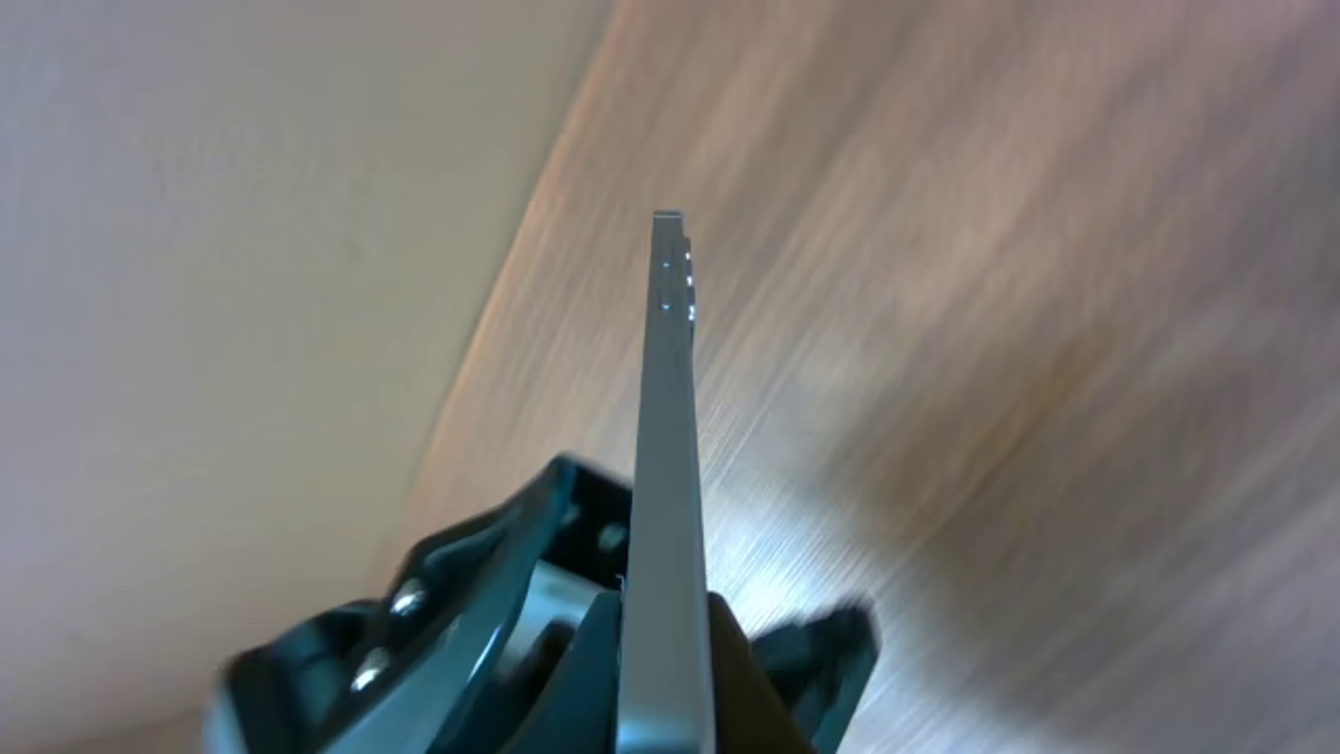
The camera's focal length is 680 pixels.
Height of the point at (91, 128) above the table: 274 millimeters
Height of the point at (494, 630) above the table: 233 millimeters
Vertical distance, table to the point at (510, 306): 0 millimeters
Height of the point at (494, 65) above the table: 68 millimeters
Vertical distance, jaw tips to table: 236 millimeters
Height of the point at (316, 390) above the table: 119 millimeters
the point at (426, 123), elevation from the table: 101 millimeters
